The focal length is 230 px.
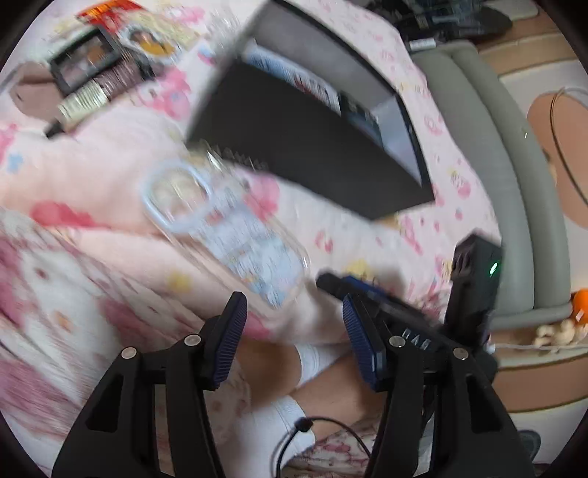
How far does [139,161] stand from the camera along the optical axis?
0.452 ft

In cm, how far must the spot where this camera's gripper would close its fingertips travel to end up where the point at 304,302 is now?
7.7

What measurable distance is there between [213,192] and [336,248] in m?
0.14

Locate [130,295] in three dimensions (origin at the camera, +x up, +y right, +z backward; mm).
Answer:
(-38, -110, -121)

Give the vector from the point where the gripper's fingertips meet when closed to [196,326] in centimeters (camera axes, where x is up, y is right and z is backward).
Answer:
(-2.8, -6.9, -1.4)

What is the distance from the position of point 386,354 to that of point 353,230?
0.21 m

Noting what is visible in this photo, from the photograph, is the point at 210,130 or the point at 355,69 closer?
the point at 210,130

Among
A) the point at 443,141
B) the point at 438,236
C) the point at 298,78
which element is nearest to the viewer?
the point at 298,78

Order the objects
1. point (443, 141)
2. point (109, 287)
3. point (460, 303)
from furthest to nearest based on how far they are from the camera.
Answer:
1. point (443, 141)
2. point (460, 303)
3. point (109, 287)

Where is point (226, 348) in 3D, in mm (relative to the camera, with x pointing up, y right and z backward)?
(-42, -25, -77)

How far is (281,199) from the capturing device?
21.2 centimetres

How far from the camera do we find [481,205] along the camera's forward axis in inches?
19.65

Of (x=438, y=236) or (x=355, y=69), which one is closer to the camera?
(x=355, y=69)

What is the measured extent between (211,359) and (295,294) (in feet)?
0.45

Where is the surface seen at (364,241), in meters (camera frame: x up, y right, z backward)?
(-0.002, 0.093, -0.280)

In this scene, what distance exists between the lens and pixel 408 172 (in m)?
0.21

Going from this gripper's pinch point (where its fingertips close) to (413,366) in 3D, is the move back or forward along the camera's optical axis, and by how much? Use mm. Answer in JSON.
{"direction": "back", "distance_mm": 73}

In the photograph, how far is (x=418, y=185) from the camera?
236 mm

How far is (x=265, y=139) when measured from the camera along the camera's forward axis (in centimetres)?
17.3

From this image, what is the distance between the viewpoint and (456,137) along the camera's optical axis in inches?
28.66

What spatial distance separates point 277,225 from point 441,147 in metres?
0.62

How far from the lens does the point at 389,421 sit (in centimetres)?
4.1

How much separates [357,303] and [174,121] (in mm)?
208

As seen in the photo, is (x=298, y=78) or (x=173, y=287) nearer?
(x=173, y=287)

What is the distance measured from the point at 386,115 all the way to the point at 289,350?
1.429 feet

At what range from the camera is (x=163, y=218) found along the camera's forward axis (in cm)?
14.7

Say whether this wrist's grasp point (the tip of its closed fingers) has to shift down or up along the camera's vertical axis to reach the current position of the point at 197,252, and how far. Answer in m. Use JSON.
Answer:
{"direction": "up", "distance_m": 0.025}
